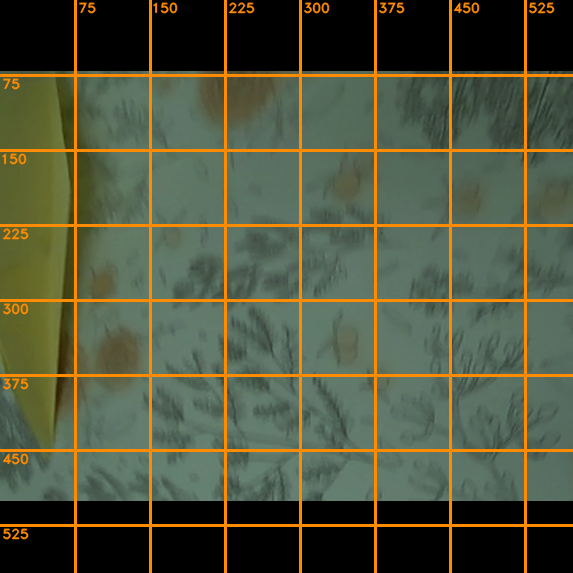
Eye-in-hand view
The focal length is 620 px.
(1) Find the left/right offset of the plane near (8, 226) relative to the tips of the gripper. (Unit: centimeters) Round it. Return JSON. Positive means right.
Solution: {"right_cm": -14}
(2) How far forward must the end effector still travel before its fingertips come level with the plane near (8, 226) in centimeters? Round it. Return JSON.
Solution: {"estimate_cm": 22}
